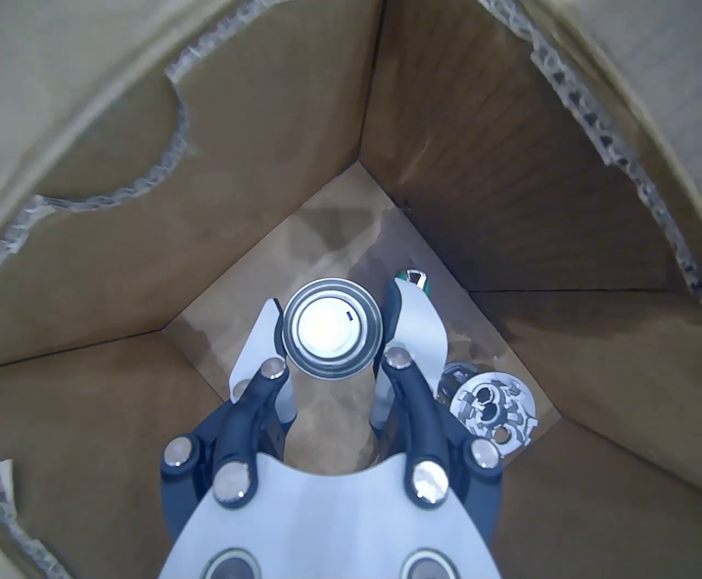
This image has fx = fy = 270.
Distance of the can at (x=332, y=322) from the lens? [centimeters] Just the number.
10.3
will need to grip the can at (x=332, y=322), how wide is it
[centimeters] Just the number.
3.9
